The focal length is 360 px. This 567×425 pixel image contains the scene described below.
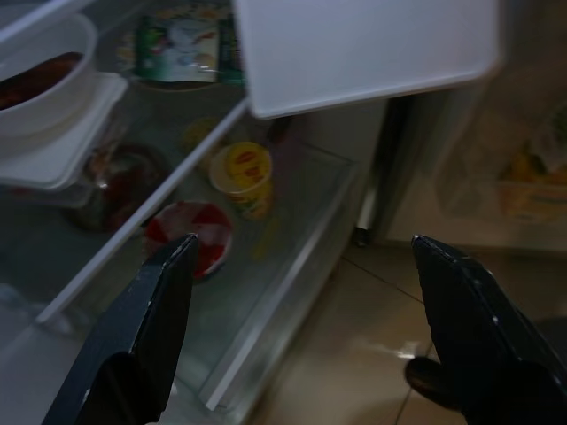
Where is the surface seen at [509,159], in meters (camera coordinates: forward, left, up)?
(0.499, -0.313, 0.070)

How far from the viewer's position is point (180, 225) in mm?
486

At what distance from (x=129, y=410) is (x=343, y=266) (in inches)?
32.17

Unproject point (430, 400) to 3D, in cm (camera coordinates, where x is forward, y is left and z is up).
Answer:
(72.2, -29.3, -38.6)

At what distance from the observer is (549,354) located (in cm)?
6.3

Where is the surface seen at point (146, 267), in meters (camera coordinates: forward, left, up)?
(0.084, 0.032, -0.014)

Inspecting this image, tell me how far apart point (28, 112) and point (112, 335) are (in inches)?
11.19

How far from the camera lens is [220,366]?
0.457m

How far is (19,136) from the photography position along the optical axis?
28.9 cm

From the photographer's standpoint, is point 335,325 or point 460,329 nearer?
point 460,329

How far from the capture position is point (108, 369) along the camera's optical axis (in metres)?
0.065

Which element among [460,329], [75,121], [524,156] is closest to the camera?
[460,329]

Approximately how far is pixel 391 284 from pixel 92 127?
708mm

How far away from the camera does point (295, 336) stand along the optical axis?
79.4 centimetres

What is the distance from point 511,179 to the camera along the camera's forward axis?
0.522 m

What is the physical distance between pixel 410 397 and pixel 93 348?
2.635 feet

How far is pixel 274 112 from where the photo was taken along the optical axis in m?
0.318

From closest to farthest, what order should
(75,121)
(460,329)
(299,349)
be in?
(460,329)
(75,121)
(299,349)

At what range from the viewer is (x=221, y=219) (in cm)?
48.5

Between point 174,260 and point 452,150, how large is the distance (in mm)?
510

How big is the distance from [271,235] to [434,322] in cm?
46.8

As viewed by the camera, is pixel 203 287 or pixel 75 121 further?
pixel 203 287

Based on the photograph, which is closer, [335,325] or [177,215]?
[177,215]
